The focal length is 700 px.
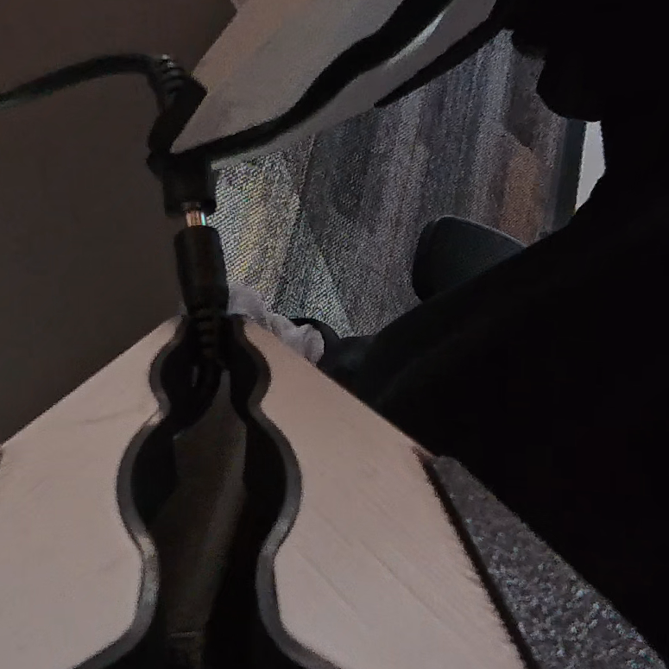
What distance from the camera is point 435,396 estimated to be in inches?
15.83

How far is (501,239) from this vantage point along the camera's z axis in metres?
0.537

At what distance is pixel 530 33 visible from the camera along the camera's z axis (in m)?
0.403

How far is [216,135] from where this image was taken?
0.146 m
